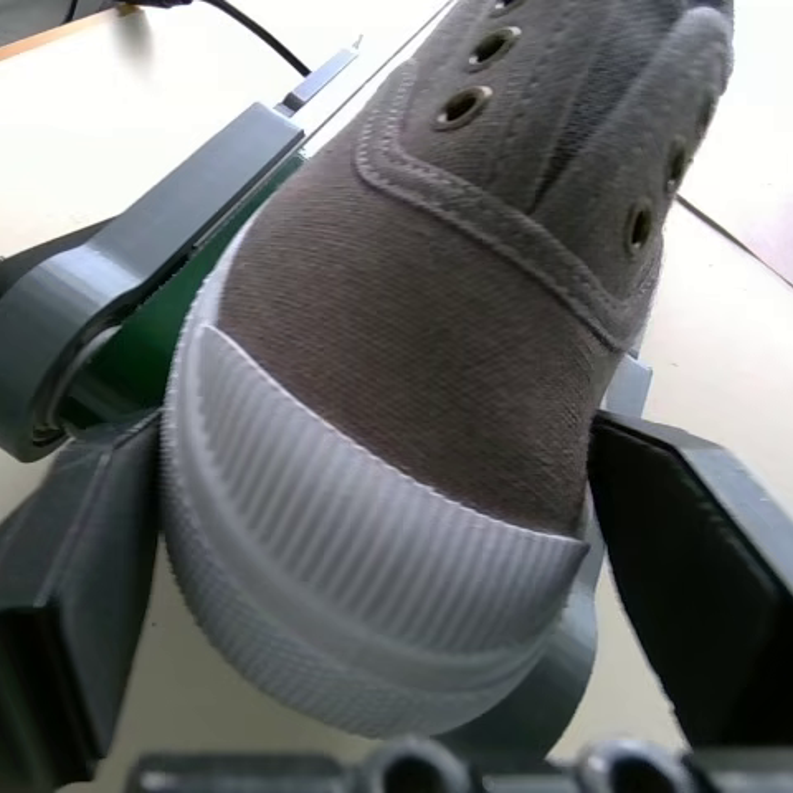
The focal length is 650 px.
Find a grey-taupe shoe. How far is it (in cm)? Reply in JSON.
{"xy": [402, 346], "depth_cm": 7.8}
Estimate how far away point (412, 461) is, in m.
0.077
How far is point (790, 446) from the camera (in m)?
0.257
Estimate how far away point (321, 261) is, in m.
0.082
